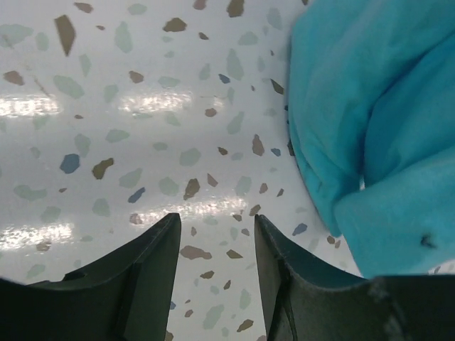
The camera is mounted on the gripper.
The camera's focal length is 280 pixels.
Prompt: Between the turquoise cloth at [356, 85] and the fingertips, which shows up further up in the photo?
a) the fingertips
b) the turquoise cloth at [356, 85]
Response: b)

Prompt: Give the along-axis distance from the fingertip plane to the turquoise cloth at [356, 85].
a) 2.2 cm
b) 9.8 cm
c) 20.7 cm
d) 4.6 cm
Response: b)

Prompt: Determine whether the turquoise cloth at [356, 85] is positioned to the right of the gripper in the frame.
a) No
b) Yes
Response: b)

